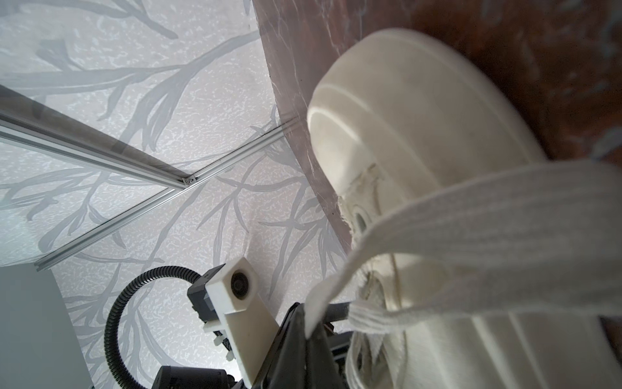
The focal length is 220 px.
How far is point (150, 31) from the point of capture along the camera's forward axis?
0.319 meters

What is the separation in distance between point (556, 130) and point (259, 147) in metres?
0.776

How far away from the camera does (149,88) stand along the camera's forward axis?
40.0 cm

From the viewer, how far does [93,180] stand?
21.13 inches

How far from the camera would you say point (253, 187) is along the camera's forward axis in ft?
2.623

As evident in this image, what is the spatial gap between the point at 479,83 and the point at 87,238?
41.94 inches

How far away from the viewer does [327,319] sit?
167mm

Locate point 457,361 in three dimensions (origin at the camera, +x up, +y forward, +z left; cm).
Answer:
(-5.1, 7.2, -5.1)

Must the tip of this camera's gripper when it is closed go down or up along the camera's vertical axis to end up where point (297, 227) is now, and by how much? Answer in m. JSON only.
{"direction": "down", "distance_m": 0.054}

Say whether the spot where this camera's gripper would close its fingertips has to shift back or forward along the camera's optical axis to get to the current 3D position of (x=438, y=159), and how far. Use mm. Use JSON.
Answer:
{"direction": "back", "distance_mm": 28}

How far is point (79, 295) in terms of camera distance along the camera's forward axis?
2.500 ft

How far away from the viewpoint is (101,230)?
2.470ft

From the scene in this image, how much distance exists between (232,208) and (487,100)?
2.603ft

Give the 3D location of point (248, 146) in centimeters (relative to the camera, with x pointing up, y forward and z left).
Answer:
(16.4, 78.3, 19.6)

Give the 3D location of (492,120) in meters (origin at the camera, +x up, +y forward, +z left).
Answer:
(0.021, 0.066, -0.057)

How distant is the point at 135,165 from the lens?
53.2 centimetres

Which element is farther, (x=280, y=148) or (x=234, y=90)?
(x=280, y=148)

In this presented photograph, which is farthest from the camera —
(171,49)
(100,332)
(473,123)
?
(100,332)

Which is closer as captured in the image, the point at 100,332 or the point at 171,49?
the point at 171,49

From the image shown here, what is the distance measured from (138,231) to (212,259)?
0.281 metres

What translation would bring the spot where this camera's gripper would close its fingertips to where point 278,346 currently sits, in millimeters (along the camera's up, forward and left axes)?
(-68, 91, 20)

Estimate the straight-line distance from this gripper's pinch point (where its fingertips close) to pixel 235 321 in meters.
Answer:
0.100

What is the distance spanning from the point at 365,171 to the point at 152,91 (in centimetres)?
48.3

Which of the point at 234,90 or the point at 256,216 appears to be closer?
the point at 234,90

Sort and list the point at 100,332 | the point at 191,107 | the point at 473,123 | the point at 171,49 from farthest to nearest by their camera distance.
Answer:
1. the point at 100,332
2. the point at 191,107
3. the point at 171,49
4. the point at 473,123

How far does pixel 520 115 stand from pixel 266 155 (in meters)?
0.776

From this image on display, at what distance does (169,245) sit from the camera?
779 mm
